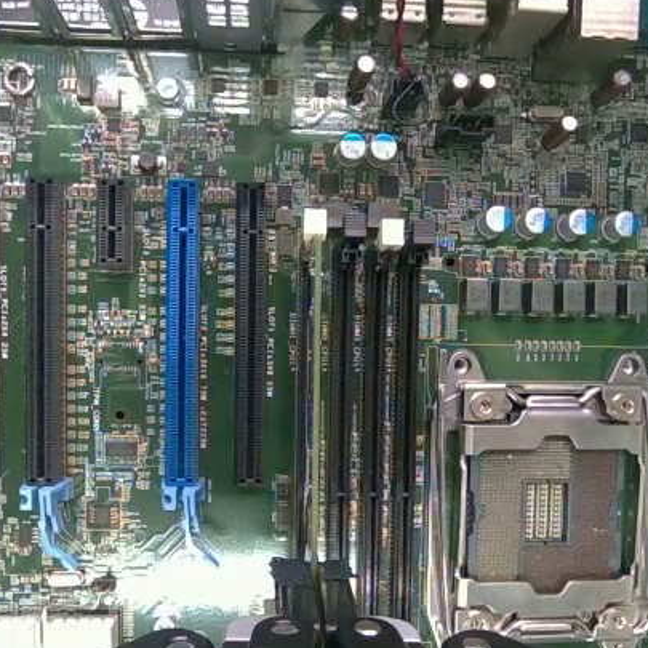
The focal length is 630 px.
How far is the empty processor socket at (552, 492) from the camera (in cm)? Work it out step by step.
Real size ≈ 8.4 cm
Edge pixels: (549, 640), (556, 381)
Size in pixels = √((556 − 549)² + (640 − 381)²) = 259 px
Distance from the camera = focal length × real size / size in pixels = 630 × 8.4 / 259 = 20.4 cm
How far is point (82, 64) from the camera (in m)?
0.191
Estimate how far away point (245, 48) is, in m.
0.193
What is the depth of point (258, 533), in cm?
20.0
